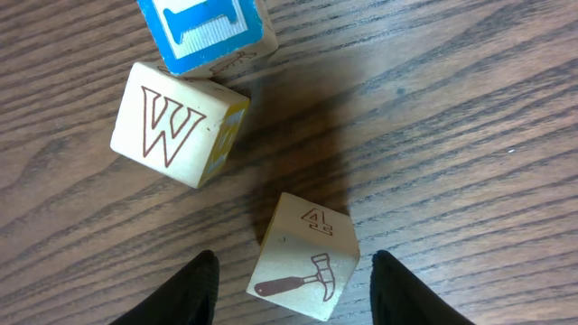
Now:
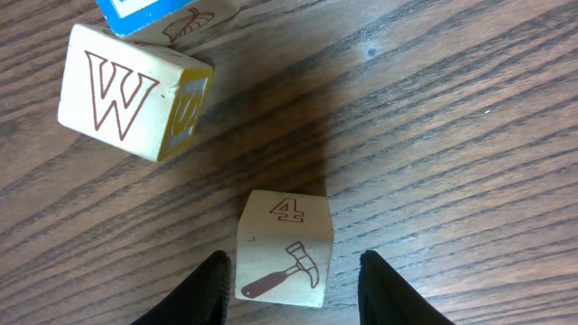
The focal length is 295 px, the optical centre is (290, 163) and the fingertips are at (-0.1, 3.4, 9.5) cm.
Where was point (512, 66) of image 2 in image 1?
[537, 109]
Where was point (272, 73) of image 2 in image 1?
[304, 106]
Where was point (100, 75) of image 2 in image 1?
[153, 108]
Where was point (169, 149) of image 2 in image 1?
[206, 175]
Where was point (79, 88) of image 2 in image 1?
[133, 119]
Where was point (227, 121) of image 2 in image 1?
[259, 149]
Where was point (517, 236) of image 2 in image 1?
[539, 274]
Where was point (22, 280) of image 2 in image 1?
[52, 288]
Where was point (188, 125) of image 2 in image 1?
[223, 153]
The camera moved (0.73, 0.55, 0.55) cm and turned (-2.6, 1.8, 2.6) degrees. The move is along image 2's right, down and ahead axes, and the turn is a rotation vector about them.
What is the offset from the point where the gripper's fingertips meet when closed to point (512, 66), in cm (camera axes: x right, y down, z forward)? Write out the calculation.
Match in image 1: (537, 109)
Lens distortion: small
Corrected for the turn = (537, 109) rotated by (2.6, -1.8, -2.6) degrees = (521, 86)
Disparity in y = 86 - 66 = 20 px
Pixels from centre = 86 - 163 = -77 px
Depth = (focal length * move down - pixels from centre * move ahead) / disparity = (295 * 0.55 - (-77) * 0.55) / 20 = (162.25 - (-42.35)) / 20 = 204.6 / 20 = 10.2 cm
Right of the camera = (x - centre x) * depth / focal length = (512 - 290) * 10.2 / 295 = 7.7 cm
Down from the camera = (y - centre y) * depth / focal length = (66 - 163) * 10.2 / 295 = -3.4 cm
From the fingertips = (right, down, depth) - fingertips = (7.7, -3.4, 10.2) - (-0.1, 3.4, 9.5) = (7.8, -6.8, 0.7) cm
If I closed now, would that point be between the fingertips? no
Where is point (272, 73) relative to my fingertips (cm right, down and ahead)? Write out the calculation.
Match in image 1: (304, 106)
Lens distortion: small
Corrected for the turn = (304, 106) rotated by (2.6, -1.8, -2.6) degrees = (292, 92)
Disparity in x = 292 - 272 = 20 px
Pixels from centre = 292 - 290 = 2 px
Depth = (focal length * move right - pixels from centre * move ahead) / disparity = (295 * 0.73 - 2 * 0.55) / 20 = (215.35 - 1.1) / 20 = 214.25 / 20 = 10.7 cm
Right of the camera = (x - centre x) * depth / focal length = (272 - 290) * 10.7 / 295 = -0.7 cm
Down from the camera = (y - centre y) * depth / focal length = (73 - 163) * 10.7 / 295 = -3.3 cm
From the fingertips = (right, down, depth) - fingertips = (-0.7, -3.3, 10.7) - (-0.1, 3.4, 9.5) = (-0.6, -6.7, 1.2) cm
If I closed now, would that point be between the fingertips? no
